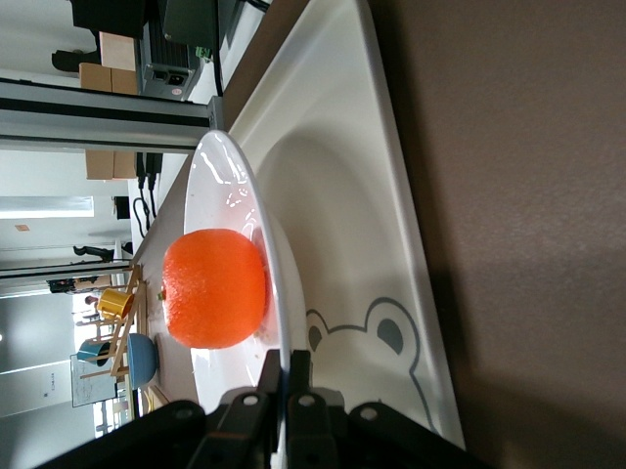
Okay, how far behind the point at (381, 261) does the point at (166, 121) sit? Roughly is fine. 192 mm
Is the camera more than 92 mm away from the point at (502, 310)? Yep
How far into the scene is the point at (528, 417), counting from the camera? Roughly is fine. 119 mm
